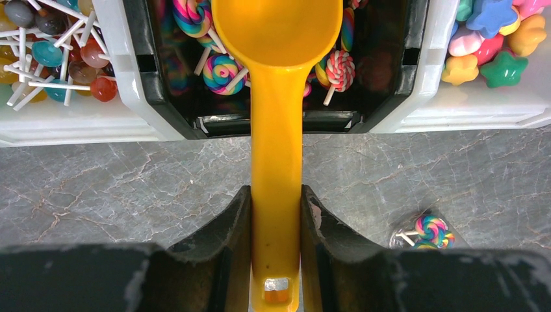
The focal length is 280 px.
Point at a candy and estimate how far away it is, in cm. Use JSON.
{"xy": [501, 71], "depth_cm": 17.8}
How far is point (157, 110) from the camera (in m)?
0.141
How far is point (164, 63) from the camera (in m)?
0.134
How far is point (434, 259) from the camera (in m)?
0.033
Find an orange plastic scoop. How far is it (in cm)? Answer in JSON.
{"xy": [278, 34], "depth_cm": 12.4}
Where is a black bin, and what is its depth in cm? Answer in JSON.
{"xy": [207, 115], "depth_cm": 16.5}
